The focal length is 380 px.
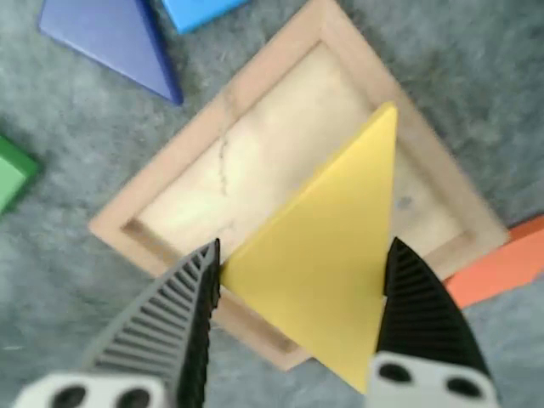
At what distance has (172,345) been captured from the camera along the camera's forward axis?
8.4cm

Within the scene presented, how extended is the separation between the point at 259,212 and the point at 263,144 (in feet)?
0.10

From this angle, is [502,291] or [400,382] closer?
[400,382]

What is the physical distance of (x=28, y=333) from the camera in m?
0.20

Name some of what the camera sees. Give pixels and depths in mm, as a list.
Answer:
- square wooden tray [213, 123]: 144 mm
- yellow triangle [331, 272]: 112 mm
- dark blue triangle [111, 35]: 127 mm

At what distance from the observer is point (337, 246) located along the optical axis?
0.11 meters

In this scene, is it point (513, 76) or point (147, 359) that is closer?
point (147, 359)

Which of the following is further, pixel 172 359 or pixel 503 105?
pixel 503 105

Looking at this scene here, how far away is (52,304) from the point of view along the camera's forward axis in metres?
0.19

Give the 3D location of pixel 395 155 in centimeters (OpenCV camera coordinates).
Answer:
(5.0, -2.0, 15.5)

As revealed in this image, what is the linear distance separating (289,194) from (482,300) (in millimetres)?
117

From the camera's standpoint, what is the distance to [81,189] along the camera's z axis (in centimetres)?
16.1

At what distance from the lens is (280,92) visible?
5.63 inches

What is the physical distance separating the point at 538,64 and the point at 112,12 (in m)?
0.15

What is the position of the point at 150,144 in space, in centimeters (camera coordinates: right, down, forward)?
(-4.8, -2.4, 15.3)

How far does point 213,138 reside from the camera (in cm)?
14.8

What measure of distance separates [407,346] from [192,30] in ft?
0.39

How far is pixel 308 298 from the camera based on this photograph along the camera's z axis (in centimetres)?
11.6
